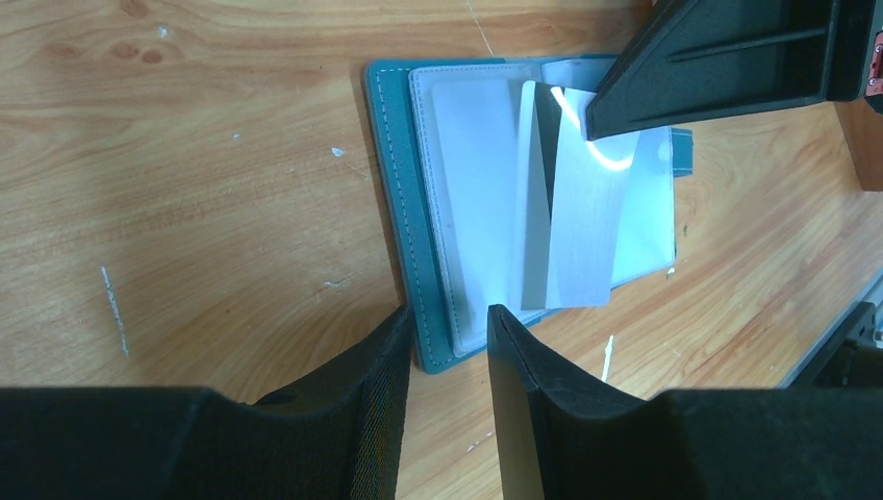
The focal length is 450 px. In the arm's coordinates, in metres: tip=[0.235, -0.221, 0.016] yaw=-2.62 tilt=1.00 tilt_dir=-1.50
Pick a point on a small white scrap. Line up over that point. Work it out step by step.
Small white scrap: at (608, 349)
Spot straight below the gripper: (438, 308)
Offset right in the image ≈ 0.105 m
Offset up in the image ≈ -0.027 m
Image right, in the arm's axes = (cos(yaw), sin(yaw)) = (cos(-2.62), sin(-2.62)) = (-0.867, -0.498)
Image up, in the arm's axes = (-sin(yaw), cos(yaw)) = (0.498, -0.867)
Move = offset right × image right + offset up × image up = 0.105 × (-0.867, -0.498) + (-0.027) × (0.498, -0.867) = (-0.104, -0.029) m
Goal = tip + move = (0.235, -0.221) + (-0.104, -0.029) = (0.131, -0.250) m
Length of the move = √((-0.104)² + (-0.029)²) = 0.108 m
Lined up before the move (within 0.02 m)? 0.108 ≥ 0.02, so no
